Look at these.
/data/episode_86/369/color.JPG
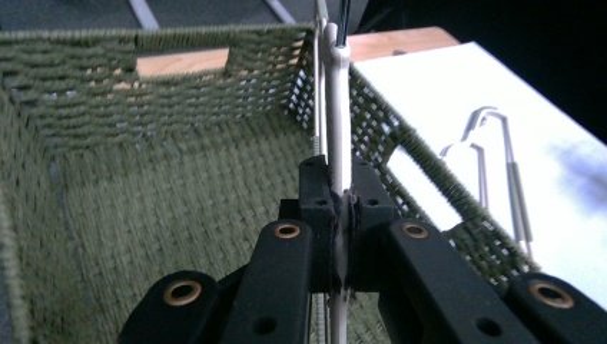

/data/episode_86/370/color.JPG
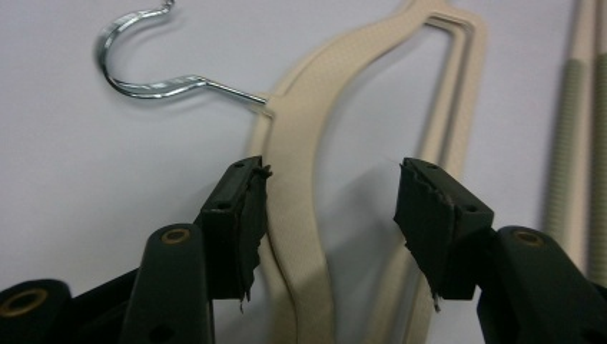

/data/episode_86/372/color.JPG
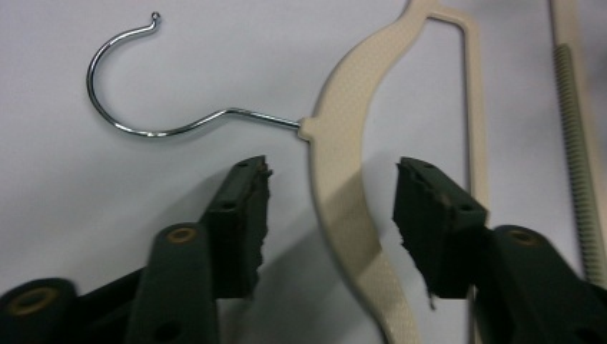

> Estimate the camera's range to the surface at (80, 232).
About 96 millimetres.
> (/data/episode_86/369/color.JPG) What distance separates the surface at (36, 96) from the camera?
About 224 millimetres.
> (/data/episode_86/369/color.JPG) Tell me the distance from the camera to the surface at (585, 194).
About 503 millimetres.
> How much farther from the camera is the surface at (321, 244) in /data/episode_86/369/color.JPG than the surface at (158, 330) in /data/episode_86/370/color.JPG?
37 millimetres.
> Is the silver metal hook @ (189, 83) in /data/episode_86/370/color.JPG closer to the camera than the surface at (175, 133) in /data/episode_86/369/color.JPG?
Yes.
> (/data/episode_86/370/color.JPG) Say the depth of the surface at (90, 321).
About 54 millimetres.
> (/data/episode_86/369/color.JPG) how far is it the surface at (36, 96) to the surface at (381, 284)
About 271 millimetres.
